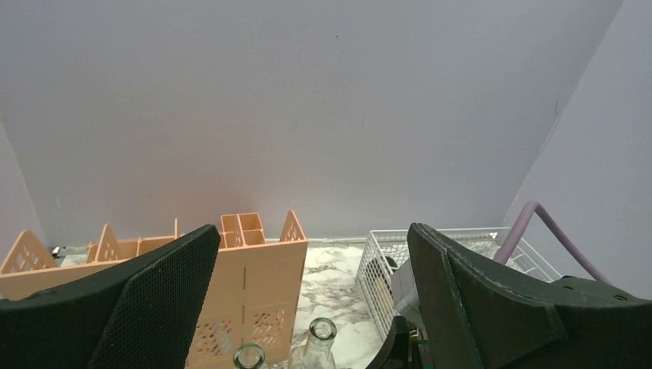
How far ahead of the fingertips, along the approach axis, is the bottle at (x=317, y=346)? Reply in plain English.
Estimated 15 mm.
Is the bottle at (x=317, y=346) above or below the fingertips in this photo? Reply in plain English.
The bottle at (x=317, y=346) appears below the fingertips in the photo.
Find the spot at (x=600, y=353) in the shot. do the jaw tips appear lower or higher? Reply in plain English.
In the shot, the jaw tips appear higher than the spot at (x=600, y=353).
